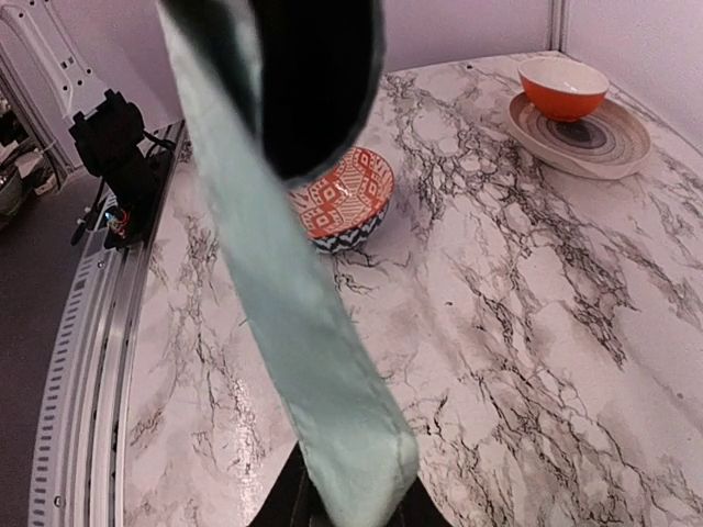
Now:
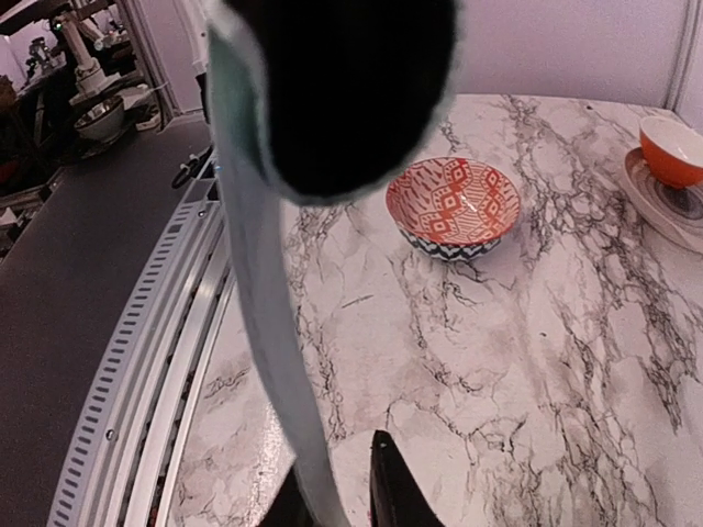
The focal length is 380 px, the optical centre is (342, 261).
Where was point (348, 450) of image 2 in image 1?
[271, 467]
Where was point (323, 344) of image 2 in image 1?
[227, 366]
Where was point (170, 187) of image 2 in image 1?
[70, 245]
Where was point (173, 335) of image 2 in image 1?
[93, 389]
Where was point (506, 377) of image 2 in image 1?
[417, 356]
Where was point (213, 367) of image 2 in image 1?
[133, 412]
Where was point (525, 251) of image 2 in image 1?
[416, 224]
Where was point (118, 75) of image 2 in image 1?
[15, 143]
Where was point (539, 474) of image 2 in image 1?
[476, 449]
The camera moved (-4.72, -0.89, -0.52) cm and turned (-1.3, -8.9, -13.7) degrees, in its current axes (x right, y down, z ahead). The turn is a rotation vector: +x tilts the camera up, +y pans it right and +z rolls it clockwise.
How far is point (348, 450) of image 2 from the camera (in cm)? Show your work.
Match in image 1: (271, 467)
Lens distortion: too large to triangulate
Estimated depth: about 24.0 cm
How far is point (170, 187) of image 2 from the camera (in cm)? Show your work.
Match in image 1: (70, 245)
Lens distortion: too large to triangulate
Estimated depth: about 50.3 cm
